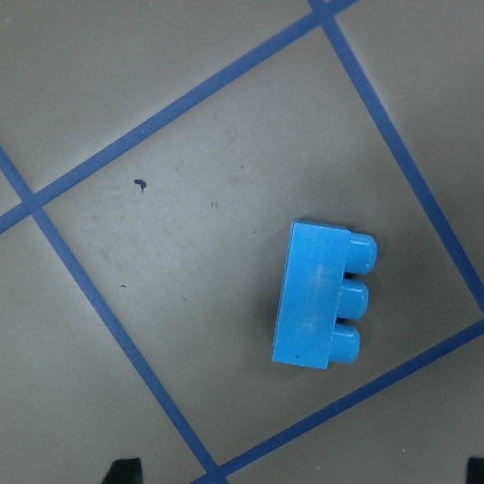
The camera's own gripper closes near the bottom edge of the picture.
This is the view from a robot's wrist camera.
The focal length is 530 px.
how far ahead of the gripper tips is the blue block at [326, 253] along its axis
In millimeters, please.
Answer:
Roughly 191 mm
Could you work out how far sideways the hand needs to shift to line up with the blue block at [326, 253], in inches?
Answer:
1.0 in right
